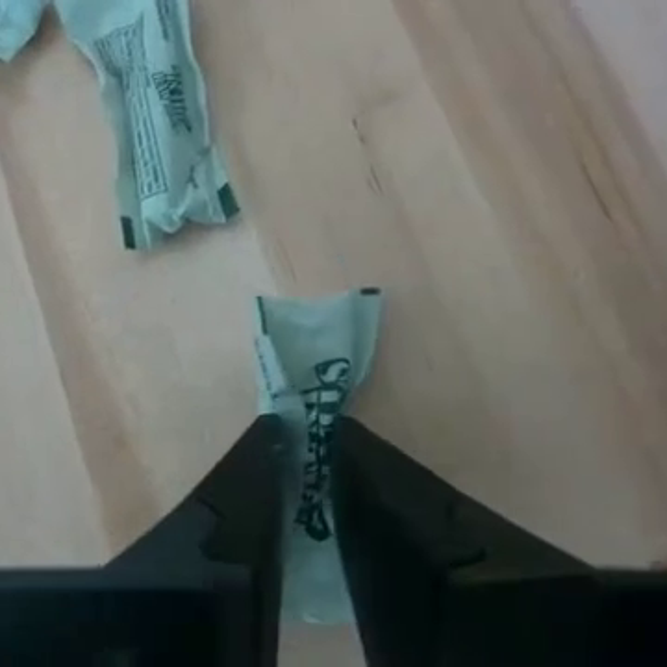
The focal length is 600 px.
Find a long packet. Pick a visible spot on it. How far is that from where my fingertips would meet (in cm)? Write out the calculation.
Where the fingertips would meet: pixel (309, 444), depth ~ 11.0 cm
Long packet: pixel (315, 334), depth ~ 11.1 cm
Forward = object depth - fingertip depth = 11.1 - 11.0 = 0.1 cm
Right of the fingertips ~ 0.1 cm
Down from the fingertips ~ -2.0 cm
Straight-line distance = sqrt(forward**2 + right**2 + down**2) = sqrt(0.1**2 + 0.1**2 + (-2.0)**2) = 2.0 cm
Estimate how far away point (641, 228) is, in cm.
11.2
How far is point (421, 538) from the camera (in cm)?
6.4
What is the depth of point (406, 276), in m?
0.114
